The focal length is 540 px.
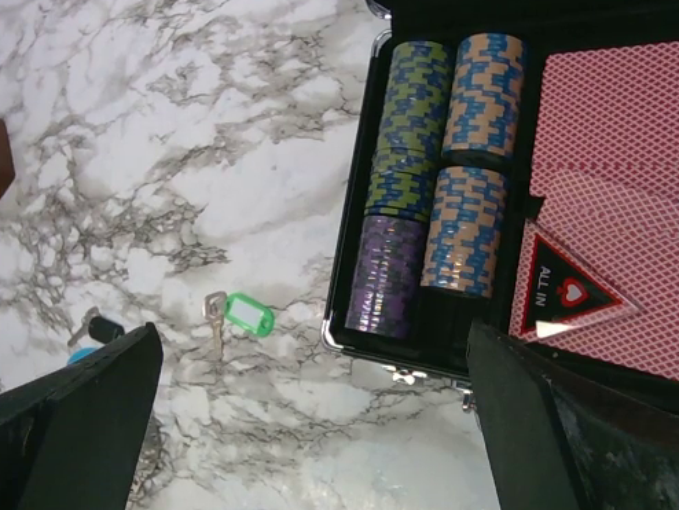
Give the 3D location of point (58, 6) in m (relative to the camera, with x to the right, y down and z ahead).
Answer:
(-0.341, -0.301, 0.652)

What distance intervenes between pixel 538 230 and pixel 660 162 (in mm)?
64

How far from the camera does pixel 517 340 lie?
0.286 meters

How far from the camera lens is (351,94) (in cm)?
39.7

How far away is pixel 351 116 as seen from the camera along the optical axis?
0.393 m

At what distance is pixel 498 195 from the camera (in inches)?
11.28

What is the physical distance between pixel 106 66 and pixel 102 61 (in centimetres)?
1.3

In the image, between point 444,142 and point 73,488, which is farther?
point 444,142

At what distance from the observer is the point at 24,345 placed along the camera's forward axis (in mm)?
559

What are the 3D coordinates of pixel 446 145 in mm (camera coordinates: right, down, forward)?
(59, -61, 301)

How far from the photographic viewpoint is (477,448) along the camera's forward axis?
30.4 cm

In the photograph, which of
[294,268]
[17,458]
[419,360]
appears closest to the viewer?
[17,458]

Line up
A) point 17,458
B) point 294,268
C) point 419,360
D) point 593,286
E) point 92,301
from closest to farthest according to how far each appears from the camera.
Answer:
point 17,458 < point 593,286 < point 419,360 < point 294,268 < point 92,301

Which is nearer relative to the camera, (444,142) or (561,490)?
(561,490)

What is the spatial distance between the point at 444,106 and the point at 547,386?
0.808 feet

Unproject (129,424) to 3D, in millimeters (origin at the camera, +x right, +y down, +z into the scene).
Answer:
(-49, 40, 125)

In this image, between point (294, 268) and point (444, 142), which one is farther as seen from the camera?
point (294, 268)

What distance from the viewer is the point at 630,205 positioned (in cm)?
25.9

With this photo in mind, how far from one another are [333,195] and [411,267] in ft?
0.353

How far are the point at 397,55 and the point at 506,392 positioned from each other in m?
0.258

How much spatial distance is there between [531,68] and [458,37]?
4.7cm

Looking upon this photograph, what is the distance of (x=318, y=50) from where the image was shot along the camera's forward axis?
0.422 m

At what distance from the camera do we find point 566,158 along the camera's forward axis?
28.3 centimetres
